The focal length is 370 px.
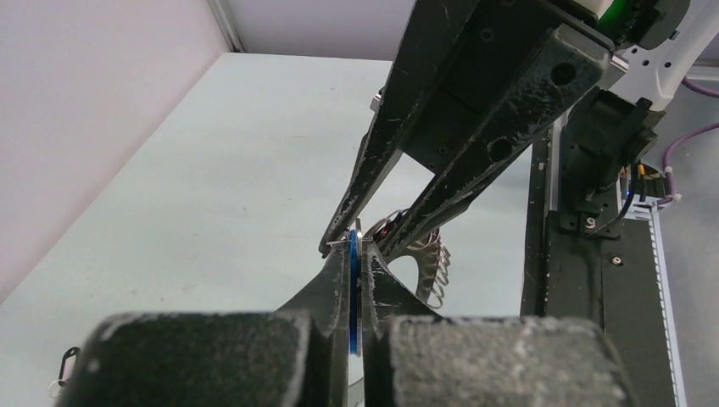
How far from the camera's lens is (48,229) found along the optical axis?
1.896ft

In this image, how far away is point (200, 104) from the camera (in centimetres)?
76.0

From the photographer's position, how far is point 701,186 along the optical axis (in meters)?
0.486

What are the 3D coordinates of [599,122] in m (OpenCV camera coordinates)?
(0.269, -0.092, 0.411)

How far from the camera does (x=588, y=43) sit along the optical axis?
0.118 metres

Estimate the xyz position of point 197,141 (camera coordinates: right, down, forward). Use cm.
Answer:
(-31.2, -11.9, 69.1)

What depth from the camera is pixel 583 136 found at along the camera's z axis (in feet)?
1.412

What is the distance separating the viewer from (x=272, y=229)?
54.7cm

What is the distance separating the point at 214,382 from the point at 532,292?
1.554ft

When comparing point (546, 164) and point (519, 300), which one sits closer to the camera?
point (519, 300)

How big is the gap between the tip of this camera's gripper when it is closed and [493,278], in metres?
0.357

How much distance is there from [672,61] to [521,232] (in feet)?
0.793

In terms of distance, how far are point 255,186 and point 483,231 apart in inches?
14.32

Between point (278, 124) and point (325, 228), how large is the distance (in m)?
0.264

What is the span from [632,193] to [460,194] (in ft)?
1.472

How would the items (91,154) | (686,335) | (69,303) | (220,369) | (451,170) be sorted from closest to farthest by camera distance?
(220,369) < (451,170) < (686,335) < (69,303) < (91,154)

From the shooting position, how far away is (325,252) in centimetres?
17.0

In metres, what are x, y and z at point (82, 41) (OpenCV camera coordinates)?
(-0.452, -0.262, 0.585)

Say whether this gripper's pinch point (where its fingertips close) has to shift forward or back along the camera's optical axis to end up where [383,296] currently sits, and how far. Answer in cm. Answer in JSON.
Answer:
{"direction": "back", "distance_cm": 5.9}

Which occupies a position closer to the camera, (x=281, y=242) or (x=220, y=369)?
(x=220, y=369)

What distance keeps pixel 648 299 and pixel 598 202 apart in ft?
0.435

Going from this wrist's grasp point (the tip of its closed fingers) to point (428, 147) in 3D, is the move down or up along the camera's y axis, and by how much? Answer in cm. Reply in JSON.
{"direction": "up", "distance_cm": 4.8}

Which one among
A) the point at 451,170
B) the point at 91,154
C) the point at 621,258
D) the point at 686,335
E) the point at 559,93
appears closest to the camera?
the point at 559,93

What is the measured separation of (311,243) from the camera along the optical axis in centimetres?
52.3

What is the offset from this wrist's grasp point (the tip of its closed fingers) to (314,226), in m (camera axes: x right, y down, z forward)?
(-0.068, 0.015, 0.390)

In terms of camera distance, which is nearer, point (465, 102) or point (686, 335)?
point (465, 102)

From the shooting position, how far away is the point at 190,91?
0.797 m
